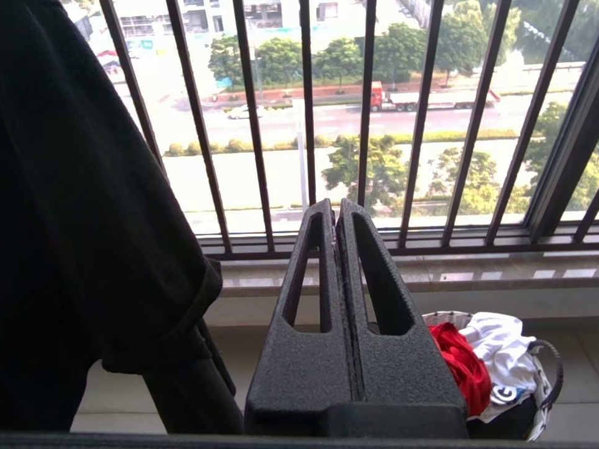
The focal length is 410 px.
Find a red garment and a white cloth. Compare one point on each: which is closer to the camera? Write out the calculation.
Red garment: pixel (468, 370), depth: about 80.5 cm
White cloth: pixel (493, 329), depth: about 91.3 cm
Comparison: 80.5 < 91.3
Answer: red garment
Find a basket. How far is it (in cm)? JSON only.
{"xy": [546, 393], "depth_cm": 81.6}
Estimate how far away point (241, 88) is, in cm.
87.2
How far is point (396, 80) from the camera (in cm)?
86.1
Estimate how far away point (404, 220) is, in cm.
109.9
